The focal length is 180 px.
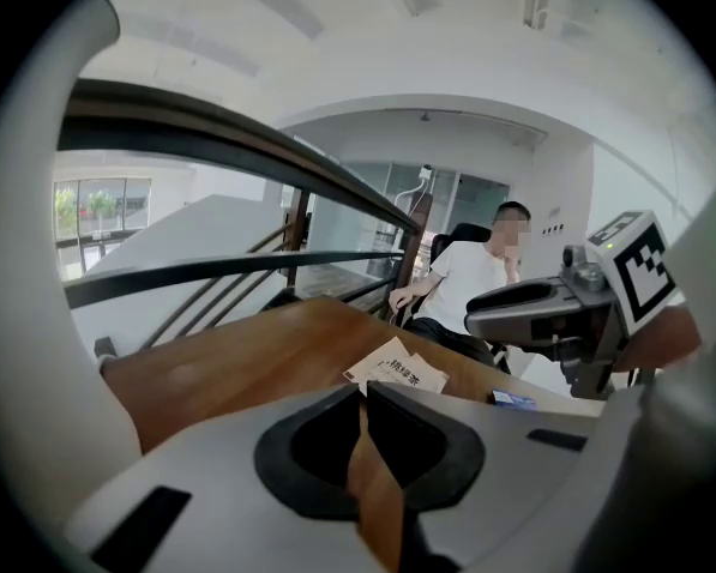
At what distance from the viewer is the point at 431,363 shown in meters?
0.234

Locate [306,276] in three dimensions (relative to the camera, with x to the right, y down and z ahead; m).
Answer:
(-0.903, -0.180, 3.091)

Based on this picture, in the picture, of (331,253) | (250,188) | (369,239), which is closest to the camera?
(331,253)

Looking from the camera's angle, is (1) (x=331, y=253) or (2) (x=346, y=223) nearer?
(1) (x=331, y=253)

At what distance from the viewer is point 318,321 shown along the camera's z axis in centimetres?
27.9

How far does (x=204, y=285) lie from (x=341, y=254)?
1.573 metres

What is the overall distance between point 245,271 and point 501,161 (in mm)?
3776

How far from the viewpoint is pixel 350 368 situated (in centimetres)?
20.0

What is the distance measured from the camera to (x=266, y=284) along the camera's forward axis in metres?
2.109

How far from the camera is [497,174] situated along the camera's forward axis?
2.245m

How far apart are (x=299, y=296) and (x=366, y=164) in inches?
127.75

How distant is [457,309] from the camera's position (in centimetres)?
86.8

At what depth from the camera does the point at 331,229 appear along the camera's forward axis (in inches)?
170.11

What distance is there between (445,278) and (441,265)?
84 mm

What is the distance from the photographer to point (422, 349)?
10.34 inches

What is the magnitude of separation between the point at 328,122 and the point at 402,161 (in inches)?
61.71

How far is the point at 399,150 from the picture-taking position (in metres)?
2.909

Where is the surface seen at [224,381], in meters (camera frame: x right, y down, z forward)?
(-0.130, 0.092, 0.140)

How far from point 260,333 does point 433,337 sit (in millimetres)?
752

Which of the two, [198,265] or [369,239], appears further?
[369,239]

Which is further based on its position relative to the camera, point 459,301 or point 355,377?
point 459,301

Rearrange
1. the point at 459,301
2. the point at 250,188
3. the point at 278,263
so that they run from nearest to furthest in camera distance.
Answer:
the point at 278,263 → the point at 459,301 → the point at 250,188

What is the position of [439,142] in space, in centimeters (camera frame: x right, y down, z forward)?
(141.9, -255.3, 250.2)
